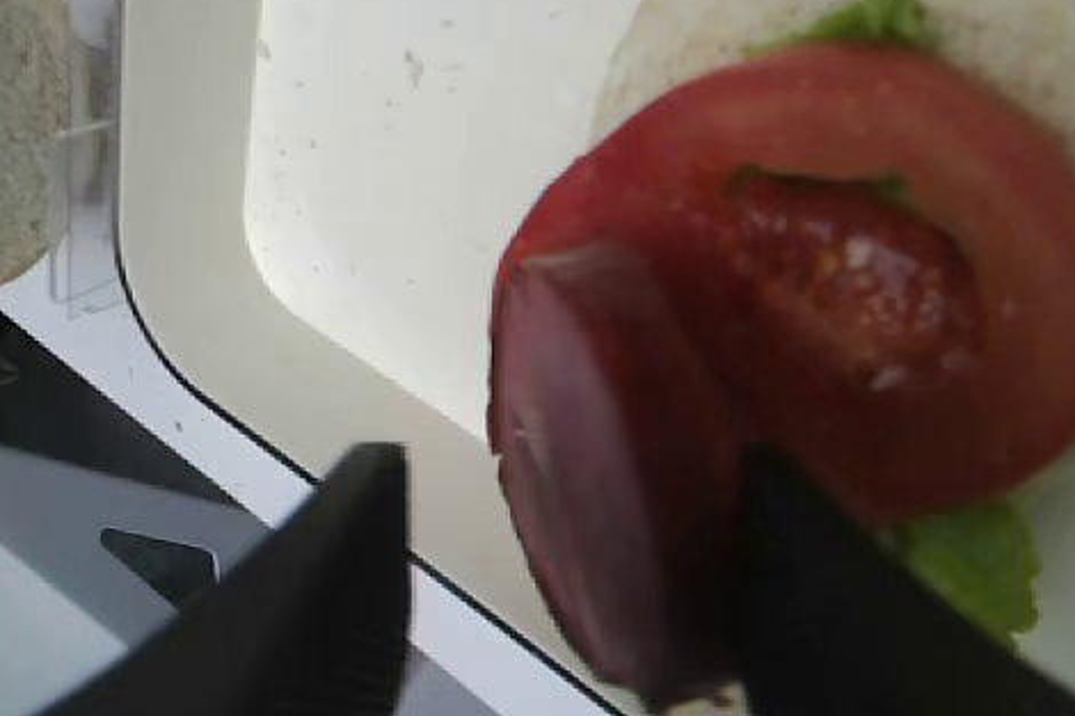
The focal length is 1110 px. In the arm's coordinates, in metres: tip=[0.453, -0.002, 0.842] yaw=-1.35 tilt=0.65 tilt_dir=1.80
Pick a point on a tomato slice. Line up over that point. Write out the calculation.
Tomato slice: pixel (913, 303)
Going straight down, the gripper lands at: (571, 532)
Error right in the image ≈ 0.021 m
Error up in the image ≈ 0.020 m
Image right, in the arm's axes = (cos(yaw), sin(yaw)) = (cos(-1.35), sin(-1.35)) = (0.219, -0.976)
Image up, in the arm's axes = (-sin(yaw), cos(yaw)) = (0.976, 0.219)
Move = error right × image right + error up × image up = 0.021 × (0.219, -0.976) + 0.020 × (0.976, 0.219) = (0.024, -0.016) m
Target = tip + move = (0.453, -0.002) + (0.024, -0.016) = (0.477, -0.018) m
Distance to move = √(0.024² + (-0.016)²) = 0.029 m
Lined up before the move (within 0.02 m)? 0.029 ≥ 0.02, so no
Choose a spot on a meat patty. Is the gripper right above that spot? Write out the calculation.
Meat patty: pixel (614, 465)
Going straight down, the gripper lands at: (571, 532)
Error right in the image ≈ 0.006 m
Error up in the image ≈ 0.012 m
Image right, in the arm's axes = (cos(yaw), sin(yaw)) = (cos(-1.35), sin(-1.35)) = (0.219, -0.976)
Image up, in the arm's axes = (-sin(yaw), cos(yaw)) = (0.976, 0.219)
Move = error right × image right + error up × image up = 0.006 × (0.219, -0.976) + 0.012 × (0.976, 0.219) = (0.013, -0.003) m
Target = tip + move = (0.453, -0.002) + (0.013, -0.003) = (0.466, -0.005) m
Distance to move = √(0.013² + (-0.003)²) = 0.013 m
Lined up (within 0.02 m)? 0.013 < 0.02, so yes
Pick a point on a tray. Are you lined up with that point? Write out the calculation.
Tray: pixel (202, 56)
Going straight down, the gripper lands at: (571, 532)
Error right in the image ≈ -0.121 m
Error up in the image ≈ 0.025 m
Image right, in the arm's axes = (cos(yaw), sin(yaw)) = (cos(-1.35), sin(-1.35)) = (0.219, -0.976)
Image up, in the arm's axes = (-sin(yaw), cos(yaw)) = (0.976, 0.219)
Move = error right × image right + error up × image up = -0.121 × (0.219, -0.976) + 0.025 × (0.976, 0.219) = (-0.002, 0.124) m
Target = tip + move = (0.453, -0.002) + (-0.002, 0.124) = (0.451, 0.122) m
Distance to move = √((-0.002)² + 0.124²) = 0.124 m
Lined up (within 0.02 m)? 0.124 ≥ 0.02, so no
